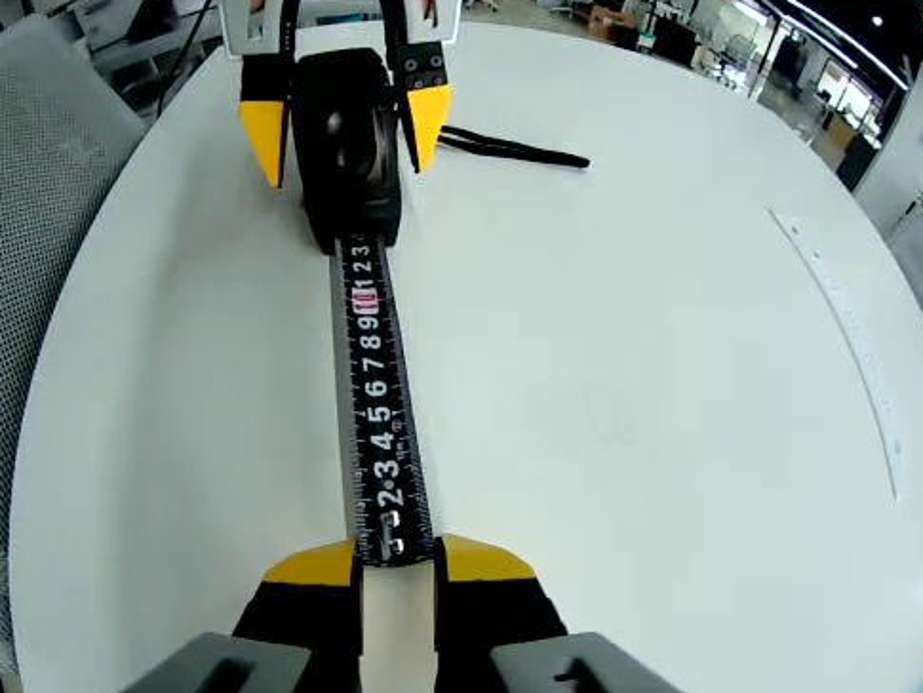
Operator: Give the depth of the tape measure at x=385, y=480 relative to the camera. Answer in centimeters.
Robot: Roughly 12.5 cm.
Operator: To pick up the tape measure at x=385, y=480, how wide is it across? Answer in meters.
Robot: Maybe 0.025 m.
